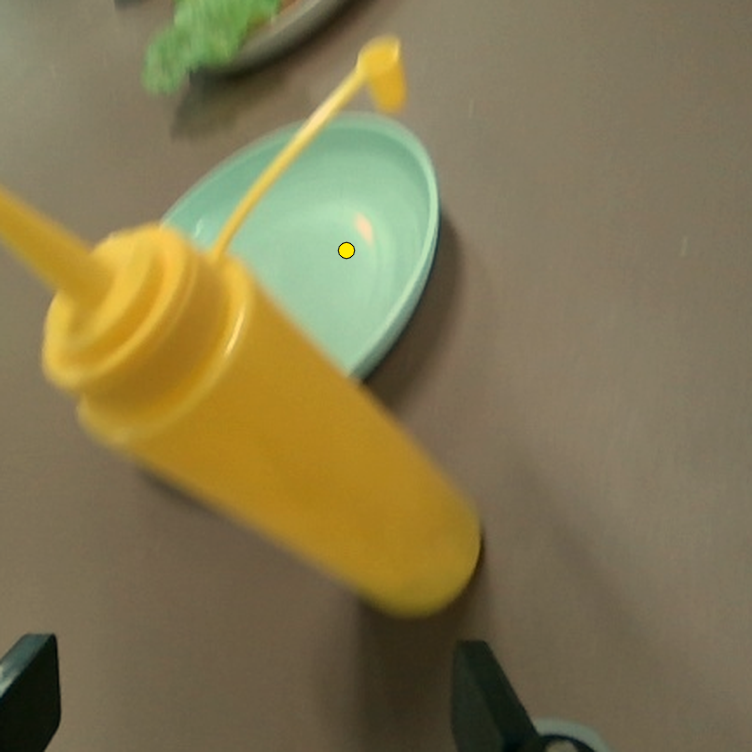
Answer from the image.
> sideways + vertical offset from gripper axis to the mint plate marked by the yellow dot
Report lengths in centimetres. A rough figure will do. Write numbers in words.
Three centimetres right / twelve centimetres up.
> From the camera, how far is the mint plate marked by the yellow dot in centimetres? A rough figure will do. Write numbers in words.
Thirty-three centimetres.
